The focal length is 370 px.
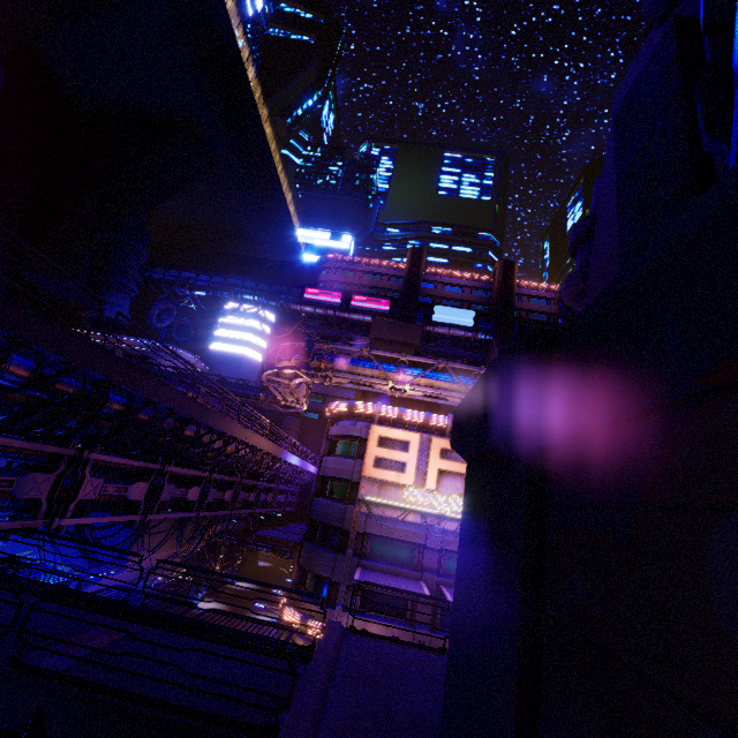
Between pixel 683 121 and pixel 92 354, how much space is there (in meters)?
12.5

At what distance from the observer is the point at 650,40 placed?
709cm

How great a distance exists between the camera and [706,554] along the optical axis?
176 centimetres

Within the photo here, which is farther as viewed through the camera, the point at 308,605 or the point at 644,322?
the point at 308,605

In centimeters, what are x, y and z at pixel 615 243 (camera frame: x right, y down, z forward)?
(476, -242, 713)

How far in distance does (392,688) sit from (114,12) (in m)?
72.6

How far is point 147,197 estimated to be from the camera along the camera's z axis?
62719 millimetres

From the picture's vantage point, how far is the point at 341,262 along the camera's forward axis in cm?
6900

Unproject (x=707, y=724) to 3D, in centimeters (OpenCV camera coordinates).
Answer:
(148, 156, 162)

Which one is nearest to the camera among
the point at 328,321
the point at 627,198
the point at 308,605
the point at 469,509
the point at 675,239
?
the point at 675,239

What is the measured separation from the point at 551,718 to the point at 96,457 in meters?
15.1

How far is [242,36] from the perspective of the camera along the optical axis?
61.3 metres

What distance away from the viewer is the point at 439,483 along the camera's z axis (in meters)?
23.8

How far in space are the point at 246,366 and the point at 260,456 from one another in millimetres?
35135

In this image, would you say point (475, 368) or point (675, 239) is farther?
point (475, 368)

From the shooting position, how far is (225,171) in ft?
224

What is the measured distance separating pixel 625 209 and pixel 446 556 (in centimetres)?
2392

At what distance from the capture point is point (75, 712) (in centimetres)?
603

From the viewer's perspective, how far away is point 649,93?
4734mm

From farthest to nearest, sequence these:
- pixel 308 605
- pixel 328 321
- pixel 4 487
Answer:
pixel 328 321
pixel 308 605
pixel 4 487

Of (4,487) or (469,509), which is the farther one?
(4,487)

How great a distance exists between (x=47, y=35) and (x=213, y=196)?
96.2ft

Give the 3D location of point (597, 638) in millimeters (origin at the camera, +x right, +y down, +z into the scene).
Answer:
(1520, 1789, 2451)
